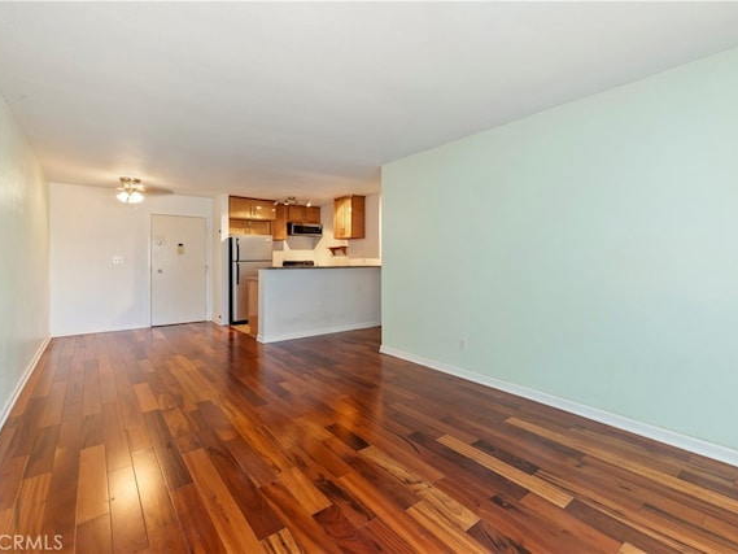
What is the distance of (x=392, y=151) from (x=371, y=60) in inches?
70.0

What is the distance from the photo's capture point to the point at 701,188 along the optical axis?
2142mm

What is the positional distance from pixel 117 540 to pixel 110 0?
2355 mm

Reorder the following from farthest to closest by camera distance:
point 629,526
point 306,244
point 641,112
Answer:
point 306,244 → point 641,112 → point 629,526

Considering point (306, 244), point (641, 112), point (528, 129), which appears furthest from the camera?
point (306, 244)

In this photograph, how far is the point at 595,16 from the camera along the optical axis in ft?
5.69

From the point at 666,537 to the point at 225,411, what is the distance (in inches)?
106

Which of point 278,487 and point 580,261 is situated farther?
point 580,261

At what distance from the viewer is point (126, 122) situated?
3.06m

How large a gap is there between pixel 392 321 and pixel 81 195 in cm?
527

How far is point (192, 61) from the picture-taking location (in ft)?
7.02

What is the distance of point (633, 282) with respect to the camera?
2425 millimetres

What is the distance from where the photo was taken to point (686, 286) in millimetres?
2207

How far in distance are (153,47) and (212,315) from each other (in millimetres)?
5698

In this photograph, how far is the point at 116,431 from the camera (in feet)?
8.10

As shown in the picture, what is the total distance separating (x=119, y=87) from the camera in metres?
2.46

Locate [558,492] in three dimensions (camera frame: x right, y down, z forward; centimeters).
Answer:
(97, 110, 180)

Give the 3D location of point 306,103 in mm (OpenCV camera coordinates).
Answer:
(-465, -1305, 2698)

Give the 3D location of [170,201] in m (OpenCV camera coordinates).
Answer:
(-3.53, -1.34, 6.46)

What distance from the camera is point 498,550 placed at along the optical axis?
1437 mm

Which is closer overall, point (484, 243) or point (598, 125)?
point (598, 125)

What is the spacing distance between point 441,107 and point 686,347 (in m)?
2.34
